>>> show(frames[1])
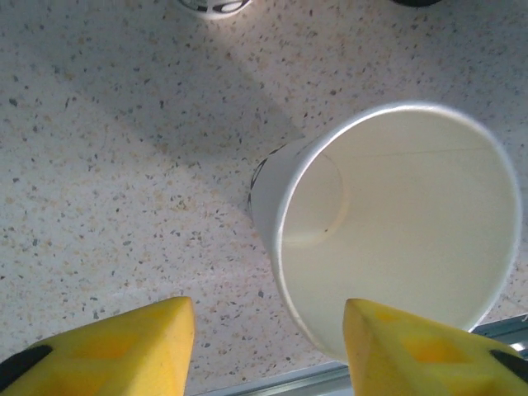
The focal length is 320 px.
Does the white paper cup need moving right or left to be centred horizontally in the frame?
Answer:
Left.
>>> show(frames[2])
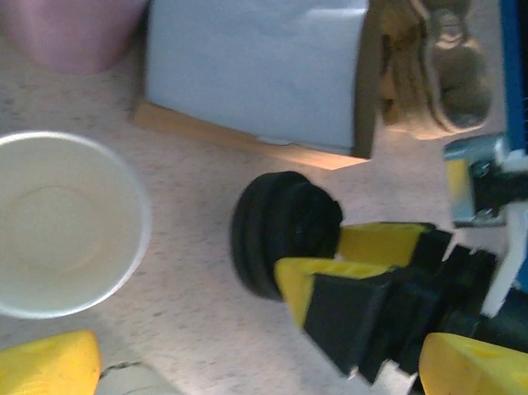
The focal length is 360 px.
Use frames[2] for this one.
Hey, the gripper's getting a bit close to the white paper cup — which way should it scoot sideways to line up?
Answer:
Left.
